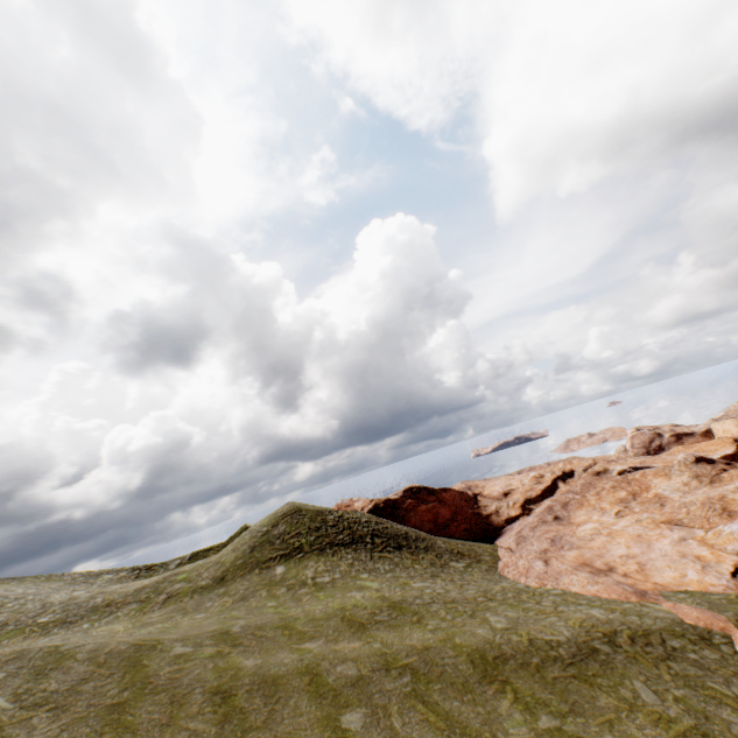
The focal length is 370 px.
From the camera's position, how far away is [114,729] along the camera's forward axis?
11.4 metres

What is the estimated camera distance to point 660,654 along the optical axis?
15012 millimetres

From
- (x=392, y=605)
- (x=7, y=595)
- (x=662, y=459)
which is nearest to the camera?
(x=392, y=605)

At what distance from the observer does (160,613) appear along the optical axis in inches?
1052

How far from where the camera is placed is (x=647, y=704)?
12.3 metres

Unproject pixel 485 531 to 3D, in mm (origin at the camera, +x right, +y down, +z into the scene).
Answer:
(16208, 22713, 51697)

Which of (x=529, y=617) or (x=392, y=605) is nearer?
(x=529, y=617)

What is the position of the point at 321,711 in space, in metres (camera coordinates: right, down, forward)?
(-1.57, 11.34, 12.24)

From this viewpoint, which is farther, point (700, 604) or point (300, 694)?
point (700, 604)

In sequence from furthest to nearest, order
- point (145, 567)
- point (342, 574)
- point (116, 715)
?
1. point (145, 567)
2. point (342, 574)
3. point (116, 715)

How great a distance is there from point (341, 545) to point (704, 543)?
27371 millimetres

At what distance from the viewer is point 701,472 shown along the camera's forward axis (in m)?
42.3

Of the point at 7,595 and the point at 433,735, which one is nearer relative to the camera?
the point at 433,735

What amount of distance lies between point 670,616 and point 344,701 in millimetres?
16612

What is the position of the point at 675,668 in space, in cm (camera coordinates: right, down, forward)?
(1171, 1150, 1417)

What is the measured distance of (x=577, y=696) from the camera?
12.8 meters

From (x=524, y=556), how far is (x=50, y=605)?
3977 centimetres

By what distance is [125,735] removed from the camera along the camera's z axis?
11.2 metres

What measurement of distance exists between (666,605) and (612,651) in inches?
269

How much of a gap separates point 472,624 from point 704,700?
885cm

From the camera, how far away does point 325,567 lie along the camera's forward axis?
30.7m

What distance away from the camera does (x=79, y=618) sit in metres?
28.3

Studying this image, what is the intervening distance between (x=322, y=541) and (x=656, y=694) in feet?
86.0
